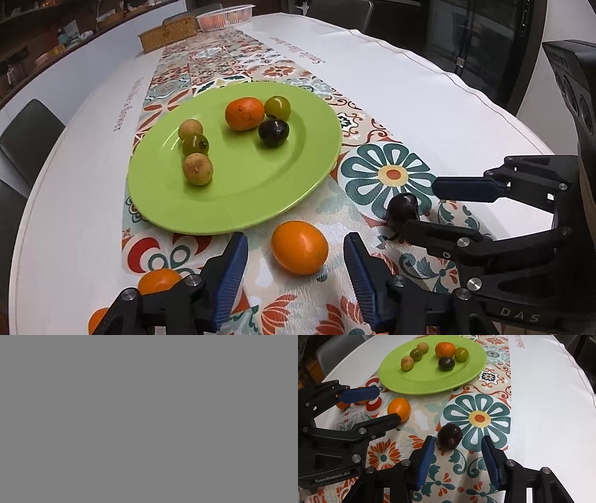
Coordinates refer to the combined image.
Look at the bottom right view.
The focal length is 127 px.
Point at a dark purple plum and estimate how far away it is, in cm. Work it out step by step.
Pixel: (450, 437)
Endpoints: (442, 448), (456, 425)
Size in pixels = √((456 - 442)² + (448 - 425)²) = 27 px
Physical size ≈ 2.9 cm
Distance = focal length · physical size / size in pixels = 127 · 2.9 / 27 = 13.6 cm
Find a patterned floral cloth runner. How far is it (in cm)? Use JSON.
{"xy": [476, 419], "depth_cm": 16.4}
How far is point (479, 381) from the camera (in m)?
0.211
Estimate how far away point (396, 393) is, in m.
0.197
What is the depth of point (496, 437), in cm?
14.8
